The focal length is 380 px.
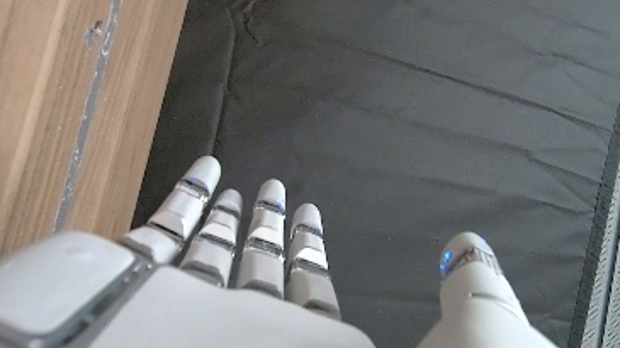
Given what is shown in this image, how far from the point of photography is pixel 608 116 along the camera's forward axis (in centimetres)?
76.5

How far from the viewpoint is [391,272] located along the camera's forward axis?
639 mm

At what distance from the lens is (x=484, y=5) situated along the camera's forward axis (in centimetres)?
70.7

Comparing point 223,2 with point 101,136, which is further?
point 223,2

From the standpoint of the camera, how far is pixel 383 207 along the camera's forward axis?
63.7cm

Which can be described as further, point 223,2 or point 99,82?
point 223,2

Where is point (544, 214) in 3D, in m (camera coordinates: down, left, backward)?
(0.073, -0.442, -0.722)

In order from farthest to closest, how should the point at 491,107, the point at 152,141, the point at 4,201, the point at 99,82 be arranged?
the point at 491,107 > the point at 152,141 > the point at 99,82 > the point at 4,201

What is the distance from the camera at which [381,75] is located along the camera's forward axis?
65.1cm

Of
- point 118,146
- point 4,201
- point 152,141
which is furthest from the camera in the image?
point 152,141

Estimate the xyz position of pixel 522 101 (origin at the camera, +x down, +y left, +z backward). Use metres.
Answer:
(-0.121, -0.389, -0.714)

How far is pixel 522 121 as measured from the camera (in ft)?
2.337

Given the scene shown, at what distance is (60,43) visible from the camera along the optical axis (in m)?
0.226

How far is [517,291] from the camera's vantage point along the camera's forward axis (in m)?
0.707

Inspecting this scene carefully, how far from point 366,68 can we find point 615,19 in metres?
0.531

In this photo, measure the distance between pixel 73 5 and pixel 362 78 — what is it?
473 mm

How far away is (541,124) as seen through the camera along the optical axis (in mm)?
723

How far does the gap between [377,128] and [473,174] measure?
0.639ft

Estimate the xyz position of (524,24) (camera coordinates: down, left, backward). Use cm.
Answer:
(-25.1, -39.2, -72.4)

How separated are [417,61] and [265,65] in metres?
0.261

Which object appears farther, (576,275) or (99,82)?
(576,275)

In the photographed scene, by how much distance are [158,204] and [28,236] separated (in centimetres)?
31.9

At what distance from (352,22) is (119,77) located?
16.43 inches
